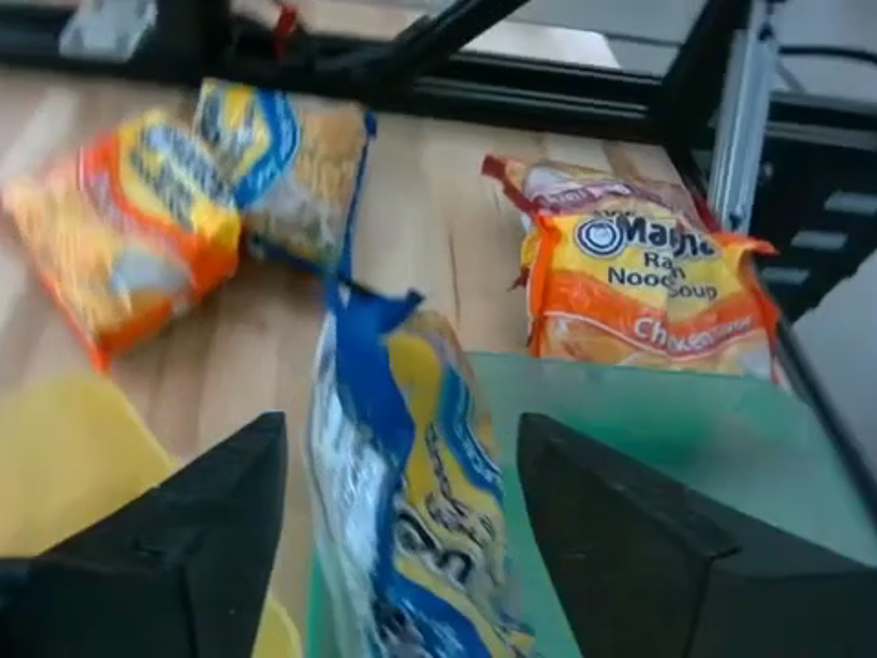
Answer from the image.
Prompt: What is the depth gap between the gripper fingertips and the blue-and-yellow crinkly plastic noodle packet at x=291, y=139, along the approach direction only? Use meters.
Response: Approx. 0.252 m.

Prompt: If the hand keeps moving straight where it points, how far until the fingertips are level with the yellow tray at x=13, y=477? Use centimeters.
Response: Around 10.6 cm forward.

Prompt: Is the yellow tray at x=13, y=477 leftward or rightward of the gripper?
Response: That's left.

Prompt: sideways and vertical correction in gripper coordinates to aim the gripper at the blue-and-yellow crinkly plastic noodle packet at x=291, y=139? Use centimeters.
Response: The alignment correction needed for the blue-and-yellow crinkly plastic noodle packet at x=291, y=139 in the end effector's frame is 4.4 cm left and 4.5 cm up.

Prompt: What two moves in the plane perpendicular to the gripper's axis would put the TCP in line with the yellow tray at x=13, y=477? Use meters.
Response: To center the yellow tray at x=13, y=477 on the tool axis, the gripper moves 0.146 m left and 0.080 m down.

